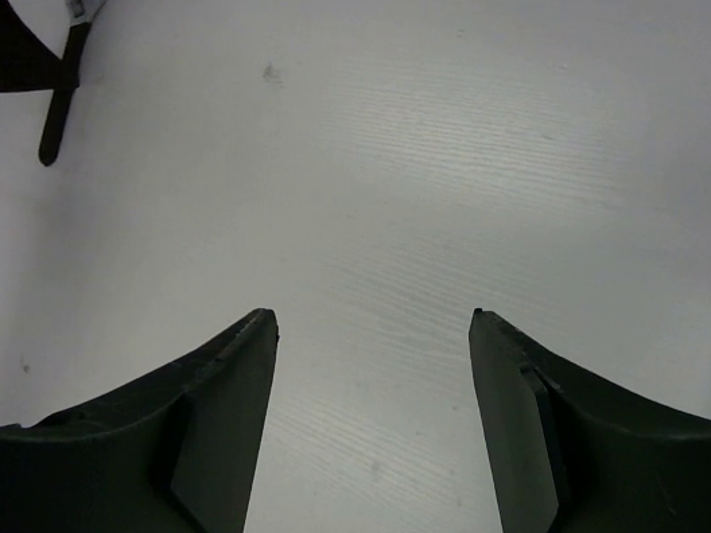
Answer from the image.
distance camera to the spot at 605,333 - 261 millimetres
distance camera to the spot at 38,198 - 501 millimetres
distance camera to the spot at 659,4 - 256 millimetres
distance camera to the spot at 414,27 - 322 millimetres
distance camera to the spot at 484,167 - 296 millimetres
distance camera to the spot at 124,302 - 433 millimetres
